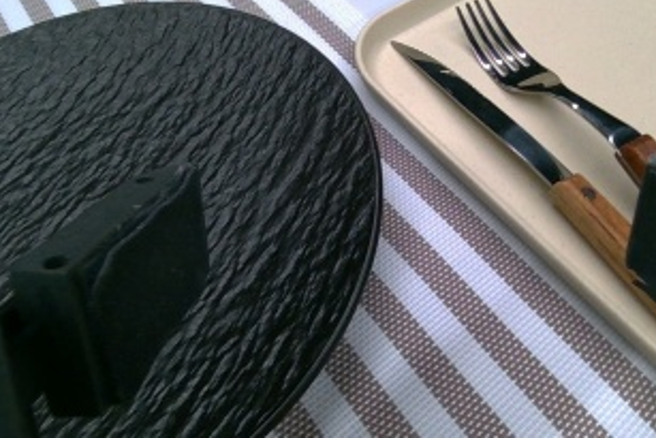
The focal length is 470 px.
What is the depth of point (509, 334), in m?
0.155
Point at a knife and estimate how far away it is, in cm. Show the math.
Position in the image: (582, 204)
Opposite edges: (592, 245), (623, 216)
Apparent size = √((623 - 592)² + (245 - 216)²) = 42 px
Actual size ≈ 1.5 cm
Distance from the camera = focal length × actual size / apparent size = 470 × 1.5 / 42 = 16.8 cm
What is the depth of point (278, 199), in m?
0.171
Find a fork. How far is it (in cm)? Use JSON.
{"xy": [522, 75], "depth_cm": 21.0}
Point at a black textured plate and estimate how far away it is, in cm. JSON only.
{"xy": [125, 90], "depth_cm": 20.2}
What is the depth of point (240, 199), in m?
0.174
